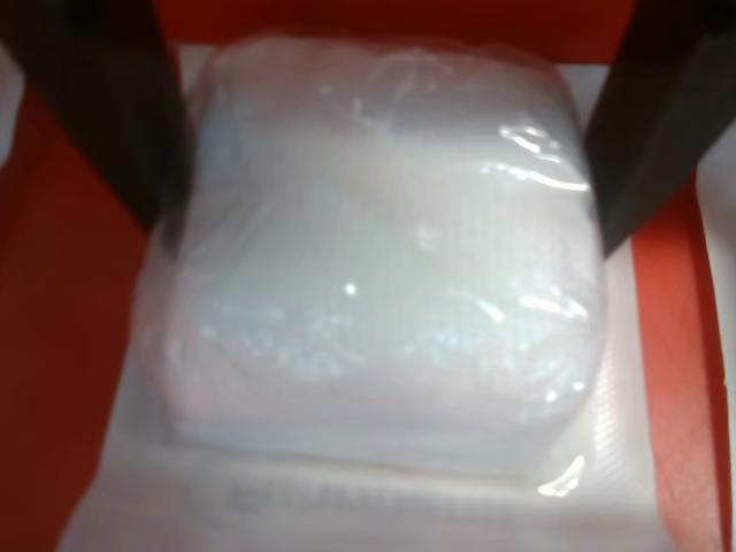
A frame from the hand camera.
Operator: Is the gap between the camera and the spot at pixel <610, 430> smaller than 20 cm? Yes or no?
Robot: Yes.
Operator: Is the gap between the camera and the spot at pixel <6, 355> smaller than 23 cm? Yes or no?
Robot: Yes.
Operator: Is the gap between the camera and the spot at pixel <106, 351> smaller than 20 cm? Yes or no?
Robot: Yes.
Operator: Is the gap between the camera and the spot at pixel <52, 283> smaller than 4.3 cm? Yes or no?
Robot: No.
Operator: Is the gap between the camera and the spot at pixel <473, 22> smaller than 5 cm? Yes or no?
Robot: No.
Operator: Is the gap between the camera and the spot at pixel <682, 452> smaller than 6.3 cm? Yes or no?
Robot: No.
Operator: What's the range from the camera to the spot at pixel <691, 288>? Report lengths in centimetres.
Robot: 10.2
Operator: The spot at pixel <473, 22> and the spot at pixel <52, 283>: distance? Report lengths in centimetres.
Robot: 7.6
